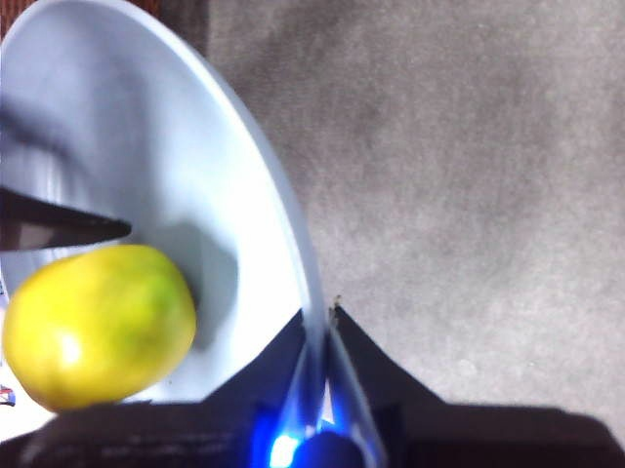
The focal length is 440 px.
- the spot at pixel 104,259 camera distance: 164 millimetres.
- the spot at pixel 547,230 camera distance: 198 millimetres.
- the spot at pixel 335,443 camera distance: 82 millimetres.
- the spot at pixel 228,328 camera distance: 166 millimetres.
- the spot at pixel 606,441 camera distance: 53 millimetres.
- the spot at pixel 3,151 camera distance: 198 millimetres.
